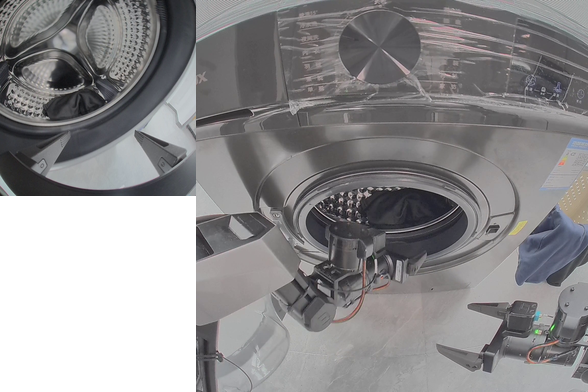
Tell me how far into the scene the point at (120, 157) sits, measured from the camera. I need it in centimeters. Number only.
34.0
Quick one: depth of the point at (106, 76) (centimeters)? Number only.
35.8
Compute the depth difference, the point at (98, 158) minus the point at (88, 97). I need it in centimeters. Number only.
11.1
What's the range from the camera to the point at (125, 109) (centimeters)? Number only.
14.7
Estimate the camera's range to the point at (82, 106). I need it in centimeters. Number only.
20.0
